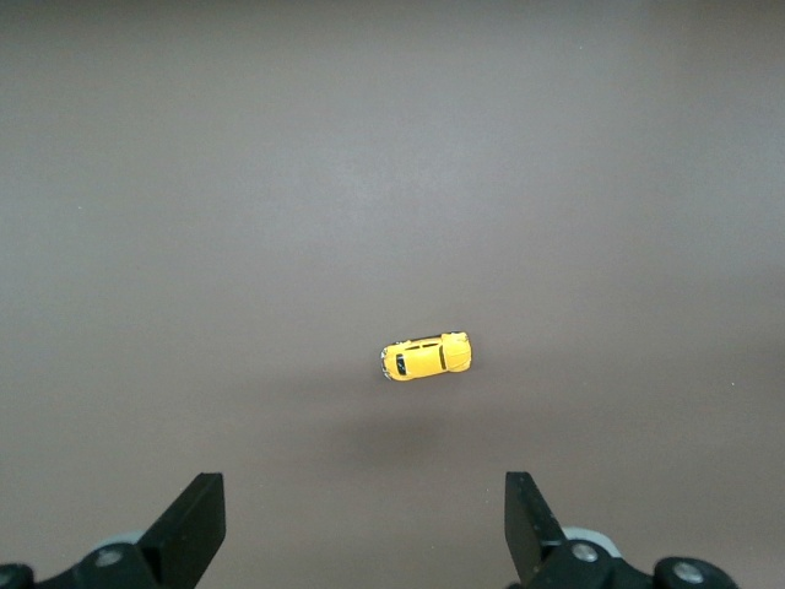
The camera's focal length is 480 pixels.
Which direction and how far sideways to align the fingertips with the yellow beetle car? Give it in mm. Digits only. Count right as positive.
42
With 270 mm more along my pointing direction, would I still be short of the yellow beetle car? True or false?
true
